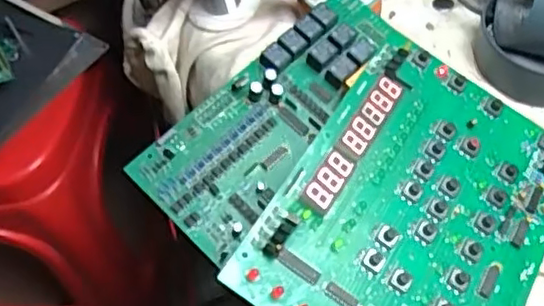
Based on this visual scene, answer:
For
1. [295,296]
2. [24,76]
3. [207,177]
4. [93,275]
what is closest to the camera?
[295,296]

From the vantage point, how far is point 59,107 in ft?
2.633

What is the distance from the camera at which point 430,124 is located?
16.41 inches

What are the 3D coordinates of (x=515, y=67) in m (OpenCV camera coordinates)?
(0.184, -0.065, 0.471)

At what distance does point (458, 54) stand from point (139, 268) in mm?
593

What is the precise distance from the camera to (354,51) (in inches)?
18.37

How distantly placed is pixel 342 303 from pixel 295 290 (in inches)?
1.08

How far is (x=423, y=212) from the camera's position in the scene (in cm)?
38.9

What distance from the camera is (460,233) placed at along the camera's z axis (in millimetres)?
388

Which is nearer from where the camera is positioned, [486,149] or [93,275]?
[486,149]

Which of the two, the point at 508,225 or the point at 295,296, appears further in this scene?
the point at 508,225

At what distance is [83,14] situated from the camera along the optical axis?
3.078ft

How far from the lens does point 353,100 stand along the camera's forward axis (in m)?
0.410

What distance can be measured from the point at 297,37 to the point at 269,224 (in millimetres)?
163

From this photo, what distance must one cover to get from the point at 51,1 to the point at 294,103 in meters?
0.596

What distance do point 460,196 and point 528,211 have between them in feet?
0.155

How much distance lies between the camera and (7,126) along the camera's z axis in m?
0.703

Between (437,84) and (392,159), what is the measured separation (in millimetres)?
70

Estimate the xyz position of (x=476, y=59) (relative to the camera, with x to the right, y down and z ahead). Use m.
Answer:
(0.169, -0.077, 0.515)

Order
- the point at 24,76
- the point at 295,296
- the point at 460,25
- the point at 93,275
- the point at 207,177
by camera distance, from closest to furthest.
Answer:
the point at 295,296 → the point at 207,177 → the point at 460,25 → the point at 24,76 → the point at 93,275

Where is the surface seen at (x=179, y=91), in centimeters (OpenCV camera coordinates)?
(-8.4, -5.7, 58.1)

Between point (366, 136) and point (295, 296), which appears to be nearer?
point (295, 296)

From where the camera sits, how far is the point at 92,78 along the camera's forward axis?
0.822m
